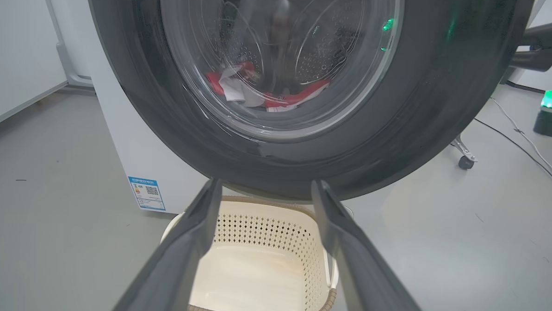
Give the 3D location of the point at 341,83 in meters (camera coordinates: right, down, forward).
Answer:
(0.105, -0.115, 0.370)

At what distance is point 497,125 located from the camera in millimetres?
1416

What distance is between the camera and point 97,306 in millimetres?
384

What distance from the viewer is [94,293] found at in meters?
0.402

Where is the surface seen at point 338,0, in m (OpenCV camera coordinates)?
(0.086, -0.214, 0.316)

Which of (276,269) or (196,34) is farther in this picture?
(276,269)

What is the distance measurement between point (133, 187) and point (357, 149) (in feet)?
1.589

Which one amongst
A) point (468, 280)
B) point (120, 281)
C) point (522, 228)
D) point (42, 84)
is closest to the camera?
point (120, 281)

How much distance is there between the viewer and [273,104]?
1.375 feet

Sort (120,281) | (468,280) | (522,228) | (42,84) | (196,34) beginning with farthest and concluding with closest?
(42,84), (522,228), (468,280), (120,281), (196,34)

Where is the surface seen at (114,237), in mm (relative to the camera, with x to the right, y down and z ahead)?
(-376, 191, 503)

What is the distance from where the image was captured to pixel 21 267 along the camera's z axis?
413 millimetres

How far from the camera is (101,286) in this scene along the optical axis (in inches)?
16.29

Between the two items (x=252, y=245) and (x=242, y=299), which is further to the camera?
(x=252, y=245)

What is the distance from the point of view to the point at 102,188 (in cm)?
61.2

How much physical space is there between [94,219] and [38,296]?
7.35 inches

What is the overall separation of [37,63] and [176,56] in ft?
3.060

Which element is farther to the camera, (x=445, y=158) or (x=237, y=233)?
(x=445, y=158)

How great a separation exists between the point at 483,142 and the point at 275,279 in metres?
1.373

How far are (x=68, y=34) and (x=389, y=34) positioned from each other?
1221mm

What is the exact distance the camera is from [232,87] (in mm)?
408

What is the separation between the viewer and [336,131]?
1.178 ft

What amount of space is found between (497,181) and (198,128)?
117.4cm
